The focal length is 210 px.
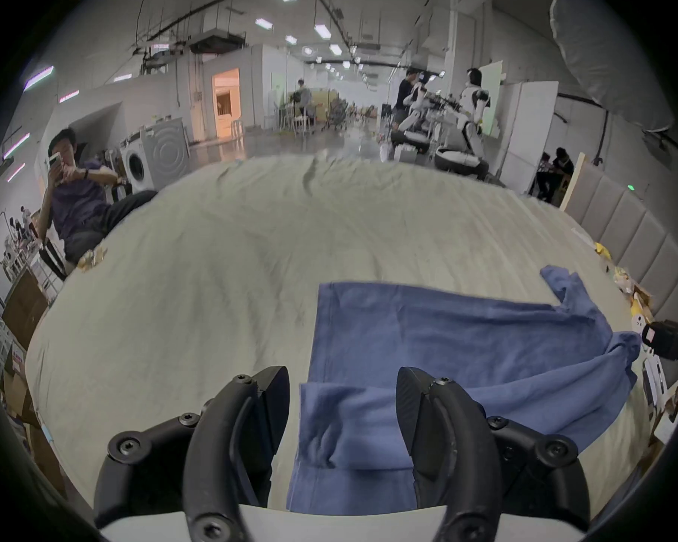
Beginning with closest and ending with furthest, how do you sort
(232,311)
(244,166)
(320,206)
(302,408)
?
(302,408)
(232,311)
(320,206)
(244,166)

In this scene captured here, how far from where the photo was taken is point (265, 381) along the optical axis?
0.088 m

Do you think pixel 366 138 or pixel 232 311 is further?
pixel 366 138

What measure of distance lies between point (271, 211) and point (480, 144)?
9.619 feet

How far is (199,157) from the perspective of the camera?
3.520 m

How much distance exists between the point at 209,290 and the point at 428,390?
0.975ft

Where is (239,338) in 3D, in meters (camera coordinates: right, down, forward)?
(-0.115, 0.077, 0.220)

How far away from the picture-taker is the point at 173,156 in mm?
1563

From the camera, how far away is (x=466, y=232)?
411 mm

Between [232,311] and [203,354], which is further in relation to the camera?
[232,311]

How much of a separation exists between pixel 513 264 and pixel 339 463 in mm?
450

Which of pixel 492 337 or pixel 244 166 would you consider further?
pixel 244 166

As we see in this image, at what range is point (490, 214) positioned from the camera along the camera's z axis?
19.82 inches

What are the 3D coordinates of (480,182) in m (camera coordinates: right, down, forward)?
(0.621, -0.396, 0.754)

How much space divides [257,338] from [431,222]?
40.2 centimetres

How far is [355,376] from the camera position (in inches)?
7.64

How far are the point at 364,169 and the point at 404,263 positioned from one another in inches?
19.78

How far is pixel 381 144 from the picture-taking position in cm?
362.9

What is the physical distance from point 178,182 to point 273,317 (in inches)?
33.09

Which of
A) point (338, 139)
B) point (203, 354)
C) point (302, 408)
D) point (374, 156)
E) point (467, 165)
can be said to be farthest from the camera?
point (338, 139)

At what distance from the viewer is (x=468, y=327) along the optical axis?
232mm

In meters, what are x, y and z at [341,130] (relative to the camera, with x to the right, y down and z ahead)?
(0.055, -3.673, 4.787)

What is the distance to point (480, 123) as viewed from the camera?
1774 mm
